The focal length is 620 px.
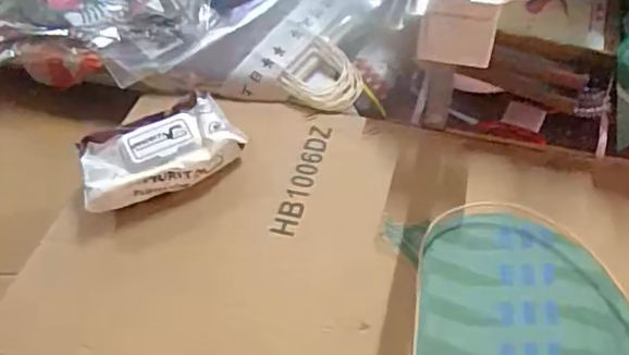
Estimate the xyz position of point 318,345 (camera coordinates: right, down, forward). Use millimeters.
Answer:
(4, 175, 645)

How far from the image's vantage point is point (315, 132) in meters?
0.867

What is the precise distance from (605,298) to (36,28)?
3.050 ft

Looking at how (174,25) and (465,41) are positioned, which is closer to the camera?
(465,41)

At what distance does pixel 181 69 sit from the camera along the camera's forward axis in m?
0.963

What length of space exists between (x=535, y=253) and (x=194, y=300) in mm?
390

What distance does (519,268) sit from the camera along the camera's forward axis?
0.695m

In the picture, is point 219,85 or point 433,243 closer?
point 433,243

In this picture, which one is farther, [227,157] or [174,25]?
[174,25]

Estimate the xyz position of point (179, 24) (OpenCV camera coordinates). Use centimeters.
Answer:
(-22.5, -25.4, 103.2)

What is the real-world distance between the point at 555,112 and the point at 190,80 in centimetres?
53.8

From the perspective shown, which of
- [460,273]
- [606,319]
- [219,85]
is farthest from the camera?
[219,85]

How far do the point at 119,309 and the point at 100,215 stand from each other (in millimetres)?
154

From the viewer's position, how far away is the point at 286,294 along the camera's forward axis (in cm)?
68.7

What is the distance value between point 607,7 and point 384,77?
312 mm

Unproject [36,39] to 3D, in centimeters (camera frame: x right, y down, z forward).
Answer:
(-45.3, -22.4, 101.3)

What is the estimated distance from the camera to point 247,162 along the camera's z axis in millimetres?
838

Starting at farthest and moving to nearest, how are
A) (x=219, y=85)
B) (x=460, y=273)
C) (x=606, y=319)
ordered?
(x=219, y=85)
(x=460, y=273)
(x=606, y=319)

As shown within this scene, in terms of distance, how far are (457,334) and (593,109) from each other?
399 mm

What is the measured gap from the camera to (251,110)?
35.72 inches

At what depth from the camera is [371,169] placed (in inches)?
32.11

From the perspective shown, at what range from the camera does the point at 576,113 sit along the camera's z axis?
858mm

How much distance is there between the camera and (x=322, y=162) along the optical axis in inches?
32.62
